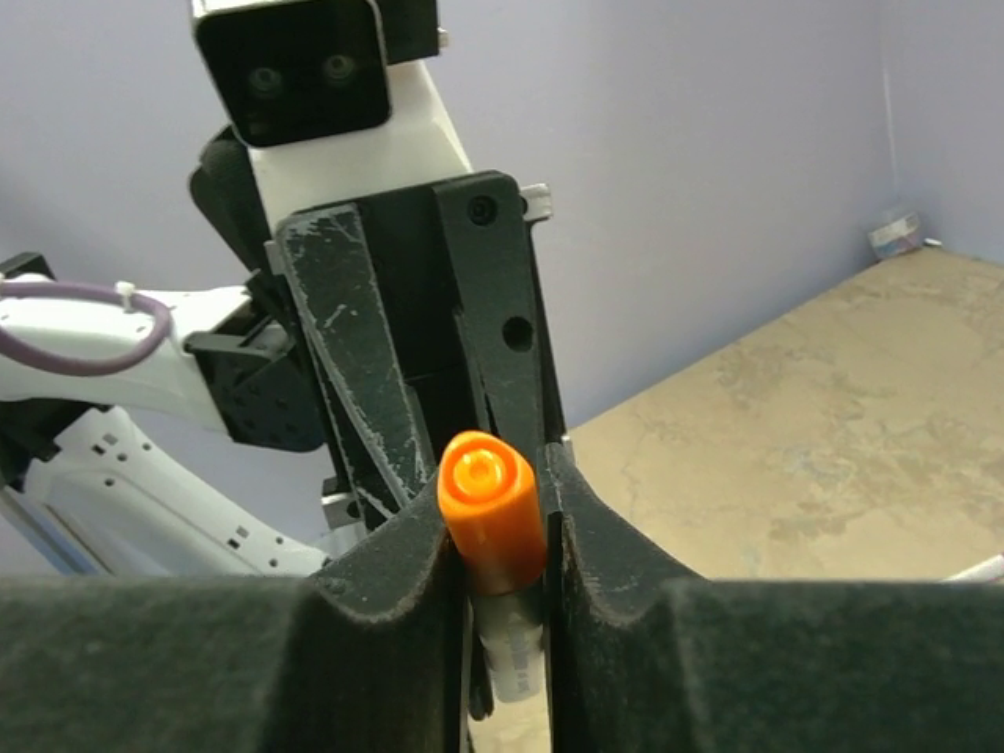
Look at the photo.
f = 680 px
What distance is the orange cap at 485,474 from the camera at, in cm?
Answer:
approx. 9.4 cm
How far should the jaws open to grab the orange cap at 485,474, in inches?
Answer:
approx. 0.5 in
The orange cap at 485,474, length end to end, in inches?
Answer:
approx. 1.0 in
